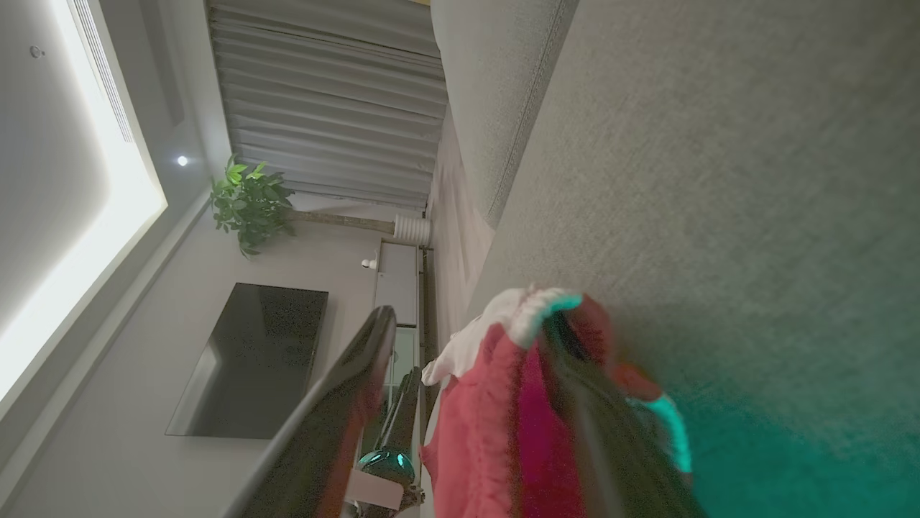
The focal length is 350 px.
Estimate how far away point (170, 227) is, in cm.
314.5
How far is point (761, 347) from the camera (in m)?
0.076
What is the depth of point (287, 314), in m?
2.715
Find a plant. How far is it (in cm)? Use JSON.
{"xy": [250, 206], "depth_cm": 302.2}
